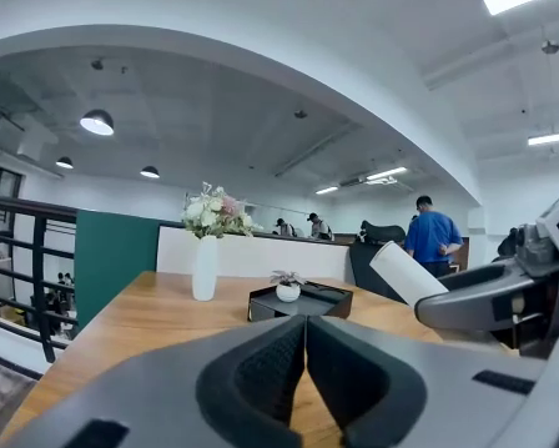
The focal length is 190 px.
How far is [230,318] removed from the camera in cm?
46.0

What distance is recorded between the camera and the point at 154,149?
14.612ft

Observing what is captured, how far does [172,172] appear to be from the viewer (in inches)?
184.13

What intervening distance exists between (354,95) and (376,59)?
0.937 m

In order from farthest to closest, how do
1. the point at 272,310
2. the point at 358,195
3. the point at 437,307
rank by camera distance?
the point at 358,195 > the point at 272,310 > the point at 437,307

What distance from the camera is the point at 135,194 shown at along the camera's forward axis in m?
4.363

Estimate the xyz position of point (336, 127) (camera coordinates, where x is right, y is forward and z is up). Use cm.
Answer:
(111.7, 347.1, 197.1)

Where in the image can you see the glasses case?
(406, 275)

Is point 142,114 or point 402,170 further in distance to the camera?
point 402,170

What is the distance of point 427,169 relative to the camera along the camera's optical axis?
209.8 centimetres

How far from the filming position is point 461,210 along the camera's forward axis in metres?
3.301

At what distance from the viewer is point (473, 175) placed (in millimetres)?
2682

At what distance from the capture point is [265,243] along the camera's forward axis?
0.967 metres

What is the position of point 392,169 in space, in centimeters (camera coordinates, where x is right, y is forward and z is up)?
(278.8, 409.6, 139.8)

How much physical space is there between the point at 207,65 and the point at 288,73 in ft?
6.801

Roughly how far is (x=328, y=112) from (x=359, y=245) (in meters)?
2.937

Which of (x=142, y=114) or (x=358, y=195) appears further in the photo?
(x=358, y=195)

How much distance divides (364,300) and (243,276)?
1.908ft
